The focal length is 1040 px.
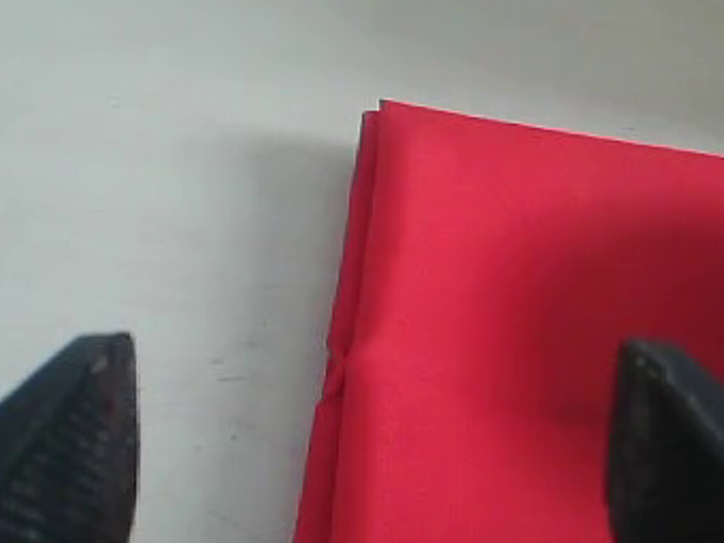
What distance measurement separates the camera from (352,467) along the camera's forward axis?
30.5cm

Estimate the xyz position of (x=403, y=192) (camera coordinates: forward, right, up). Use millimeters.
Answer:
(388, 15, 29)

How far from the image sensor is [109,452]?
110 mm

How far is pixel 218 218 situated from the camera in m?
0.407

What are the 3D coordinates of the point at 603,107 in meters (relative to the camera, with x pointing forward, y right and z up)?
(0.486, 0.114, 0.077)

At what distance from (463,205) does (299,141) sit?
0.091m

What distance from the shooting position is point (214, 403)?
0.341 metres

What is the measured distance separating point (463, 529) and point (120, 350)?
0.660 ft

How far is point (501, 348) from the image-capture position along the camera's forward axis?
350mm

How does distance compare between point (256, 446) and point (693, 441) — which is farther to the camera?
point (256, 446)

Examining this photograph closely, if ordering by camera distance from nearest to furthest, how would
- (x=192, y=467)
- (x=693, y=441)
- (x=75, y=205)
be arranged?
(x=693, y=441), (x=192, y=467), (x=75, y=205)

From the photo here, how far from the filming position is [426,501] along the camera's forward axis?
302 millimetres

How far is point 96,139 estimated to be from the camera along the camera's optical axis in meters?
0.436

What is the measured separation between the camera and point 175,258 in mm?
388

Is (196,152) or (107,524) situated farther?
(196,152)

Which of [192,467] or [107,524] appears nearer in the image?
[107,524]

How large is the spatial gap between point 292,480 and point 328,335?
0.194 feet

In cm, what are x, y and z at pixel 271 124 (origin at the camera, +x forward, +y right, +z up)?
(45.4, -4.0, 6.4)

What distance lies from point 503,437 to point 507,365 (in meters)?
0.029

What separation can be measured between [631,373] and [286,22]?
435 millimetres

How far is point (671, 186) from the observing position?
1.331 ft

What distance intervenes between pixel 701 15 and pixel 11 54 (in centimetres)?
35.8

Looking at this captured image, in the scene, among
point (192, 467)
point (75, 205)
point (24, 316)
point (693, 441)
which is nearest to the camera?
point (693, 441)
